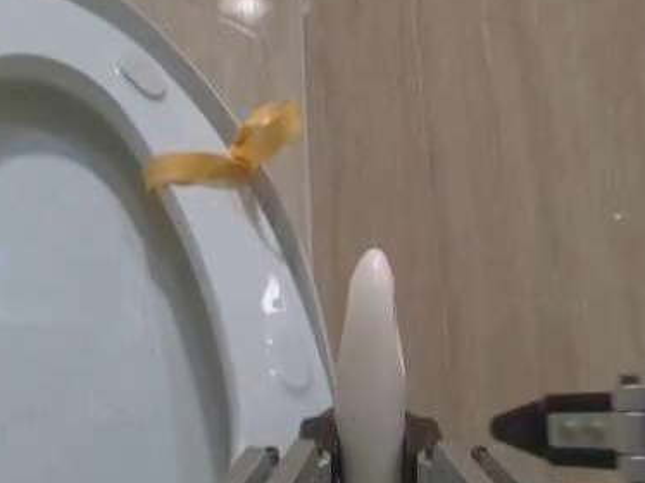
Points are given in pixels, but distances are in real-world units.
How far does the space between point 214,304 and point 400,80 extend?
20.89 inches

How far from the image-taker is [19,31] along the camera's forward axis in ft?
1.311

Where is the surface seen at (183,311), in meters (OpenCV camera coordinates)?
(-0.106, 0.039, 0.423)

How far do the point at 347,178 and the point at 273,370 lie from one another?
52.8 centimetres

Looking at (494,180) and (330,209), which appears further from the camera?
(330,209)

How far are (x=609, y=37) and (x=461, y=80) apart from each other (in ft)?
0.653

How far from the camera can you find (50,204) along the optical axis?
40.3 centimetres

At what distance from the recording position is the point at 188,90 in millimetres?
494

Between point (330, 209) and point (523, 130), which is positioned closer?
point (523, 130)

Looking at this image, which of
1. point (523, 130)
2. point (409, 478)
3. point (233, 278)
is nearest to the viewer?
point (409, 478)

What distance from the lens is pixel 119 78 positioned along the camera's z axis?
43.4 centimetres

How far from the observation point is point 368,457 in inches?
6.57

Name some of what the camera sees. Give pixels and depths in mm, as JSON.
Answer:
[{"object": "toilet brush", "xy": [369, 364], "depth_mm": 174}]

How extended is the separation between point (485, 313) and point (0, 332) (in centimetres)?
49.8

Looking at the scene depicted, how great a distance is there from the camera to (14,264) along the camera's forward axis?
1.232 feet

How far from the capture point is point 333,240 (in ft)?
2.926

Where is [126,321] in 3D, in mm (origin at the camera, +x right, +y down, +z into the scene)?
(-144, 44, 410)

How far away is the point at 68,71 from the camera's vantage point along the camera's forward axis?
1.356ft
